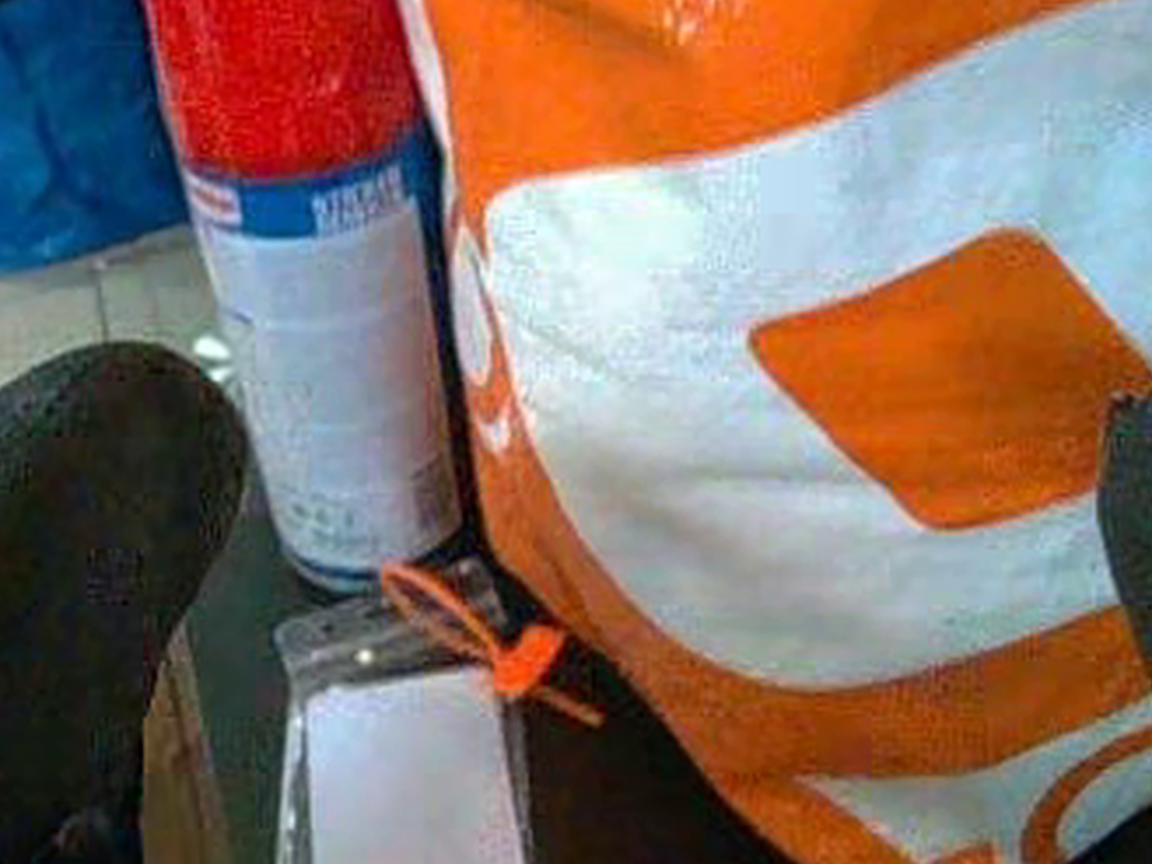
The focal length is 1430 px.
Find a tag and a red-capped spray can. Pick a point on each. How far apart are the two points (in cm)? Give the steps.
Tag: pixel (411, 816), depth ~ 36.7 cm
Red-capped spray can: pixel (309, 243), depth ~ 33.8 cm
Difference across the image ~ 14.8 cm
Depth difference = 36.7 - 33.8 = 2.9 cm
Straight-line distance = sqrt(difference across the image**2 + depth difference**2) = sqrt(14.8**2 + 2.9**2) = 15.1 cm
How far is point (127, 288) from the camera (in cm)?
139.9
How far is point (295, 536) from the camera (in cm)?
42.0
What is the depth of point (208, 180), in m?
0.335
